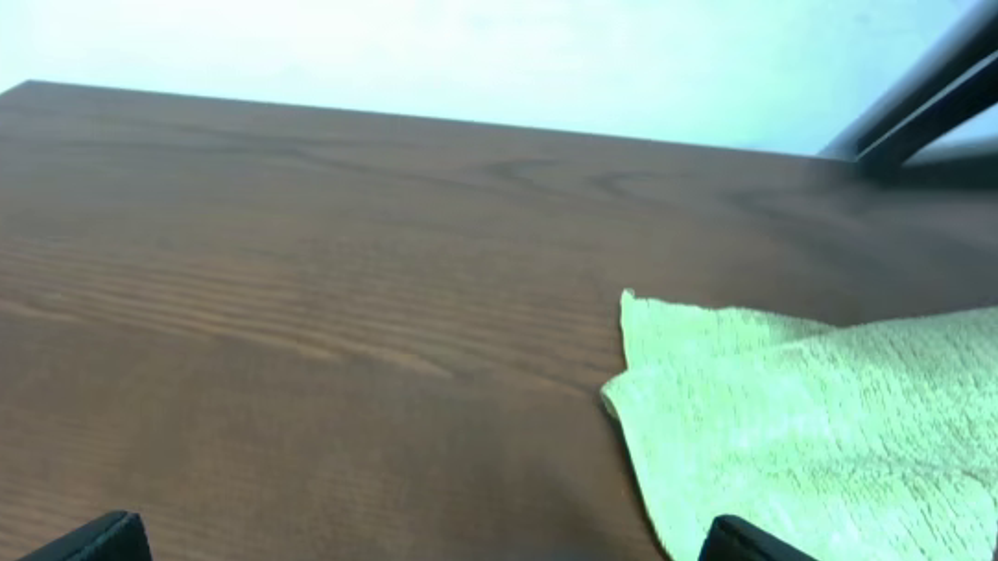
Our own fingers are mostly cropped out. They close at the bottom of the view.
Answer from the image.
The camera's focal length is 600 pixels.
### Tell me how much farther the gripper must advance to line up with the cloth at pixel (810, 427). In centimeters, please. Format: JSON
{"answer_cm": 17.5}

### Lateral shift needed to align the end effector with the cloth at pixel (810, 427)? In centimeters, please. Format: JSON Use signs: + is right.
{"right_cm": 19.5}

